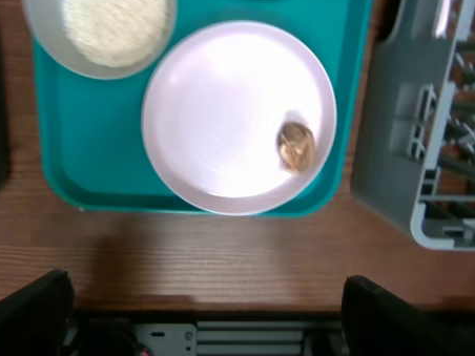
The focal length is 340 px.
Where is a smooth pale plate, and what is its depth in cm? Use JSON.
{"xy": [241, 82], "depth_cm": 33.2}
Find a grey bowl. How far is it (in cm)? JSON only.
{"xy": [46, 25], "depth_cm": 28.8}
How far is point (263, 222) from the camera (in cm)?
38.3
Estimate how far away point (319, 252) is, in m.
0.396
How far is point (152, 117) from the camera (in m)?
0.330
